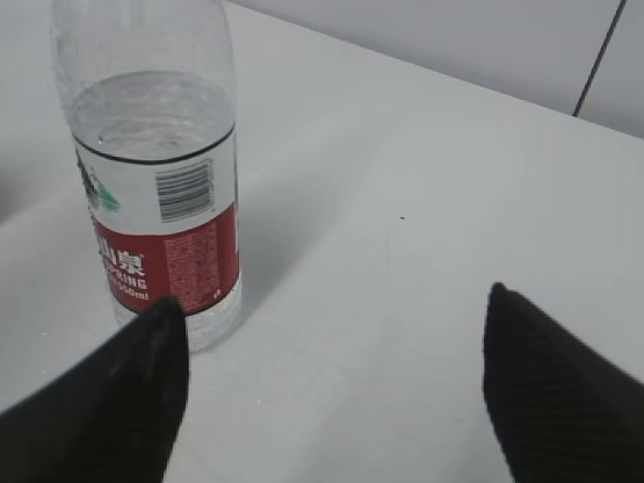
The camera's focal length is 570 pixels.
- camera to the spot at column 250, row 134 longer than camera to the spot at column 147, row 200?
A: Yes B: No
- A
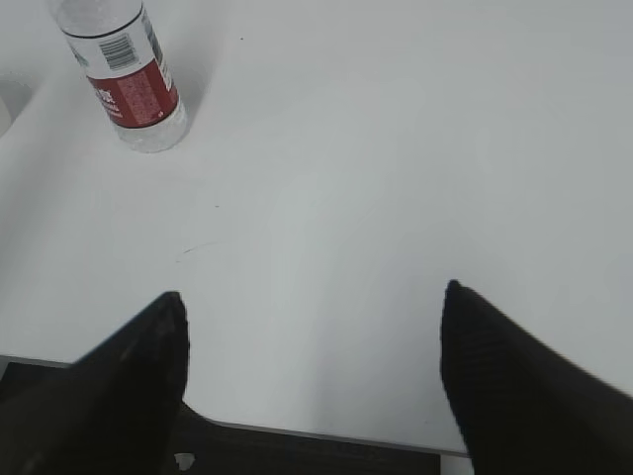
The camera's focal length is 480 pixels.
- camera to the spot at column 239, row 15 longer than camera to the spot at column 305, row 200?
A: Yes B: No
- A
